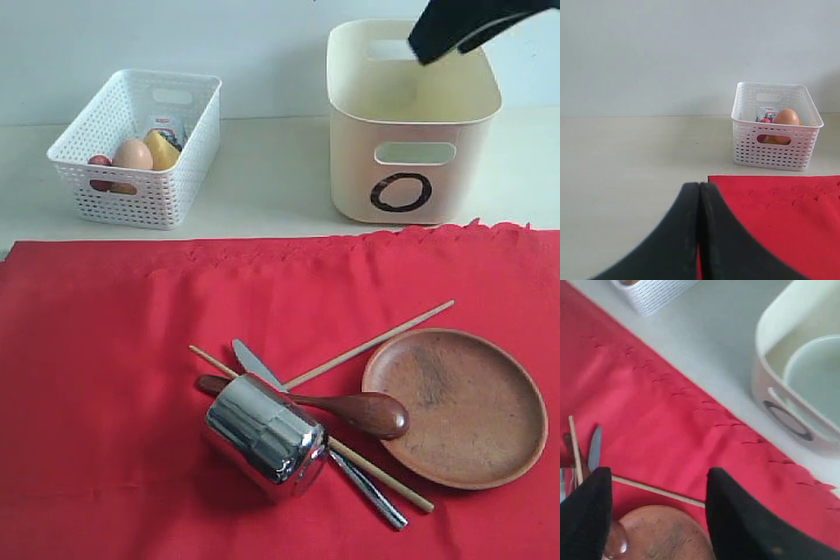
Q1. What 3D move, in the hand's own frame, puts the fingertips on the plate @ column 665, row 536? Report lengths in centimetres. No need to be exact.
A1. right 1 cm, down 20 cm, forward 18 cm

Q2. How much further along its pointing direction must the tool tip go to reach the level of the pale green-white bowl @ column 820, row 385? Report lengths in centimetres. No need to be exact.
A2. 26 cm

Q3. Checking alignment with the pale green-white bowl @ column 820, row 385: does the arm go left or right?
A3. right

